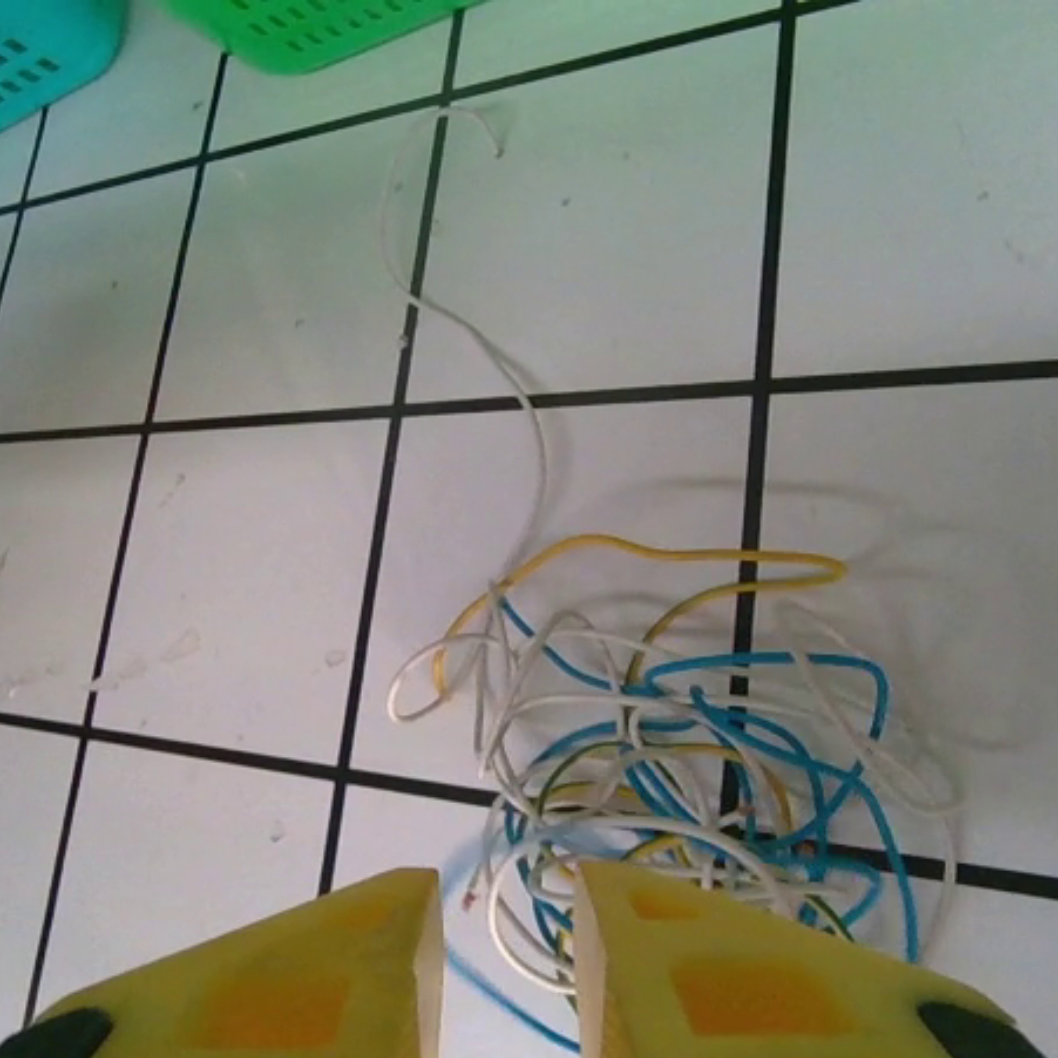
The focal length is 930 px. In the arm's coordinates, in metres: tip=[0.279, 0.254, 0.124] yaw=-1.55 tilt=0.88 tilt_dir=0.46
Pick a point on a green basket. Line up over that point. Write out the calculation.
Green basket: pixel (285, 36)
Where the gripper would land: (750, 886)
Offset right in the image ≈ -0.109 m
Offset up in the image ≈ 0.247 m
Image right, in the arm's axes = (cos(yaw), sin(yaw)) = (cos(-1.55), sin(-1.55)) = (0.021, -1.000)
Image up, in the arm's axes = (-sin(yaw), cos(yaw)) = (1.000, 0.021)
Move = offset right × image right + offset up × image up = -0.109 × (0.021, -1.000) + 0.247 × (1.000, 0.021) = (0.245, 0.114) m
New position = tip + move = (0.279, 0.254) + (0.245, 0.114) = (0.524, 0.368) m
Distance to move = √(0.245² + 0.114²) = 0.270 m
Lined up before moving (within 0.02 m)? 0.270 ≥ 0.02, so no
